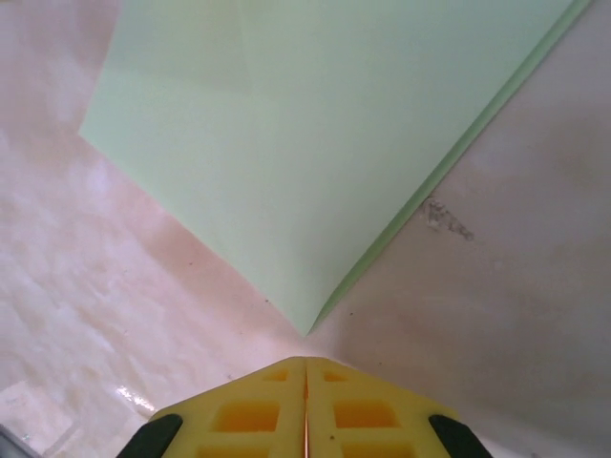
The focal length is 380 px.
What's the camera depth reading for the spot at pixel (243, 79)?
A. 60 mm
B. 90 mm
B
Given the spot at pixel (576, 353) and the spot at pixel (139, 222), return the one farther from the camera.
A. the spot at pixel (139, 222)
B. the spot at pixel (576, 353)
A
What is the direct line distance between the paper at pixel (305, 125) and the small scuff at pixel (444, 218)?
A. 37 mm
B. 53 mm
C. 26 mm
D. 76 mm
A
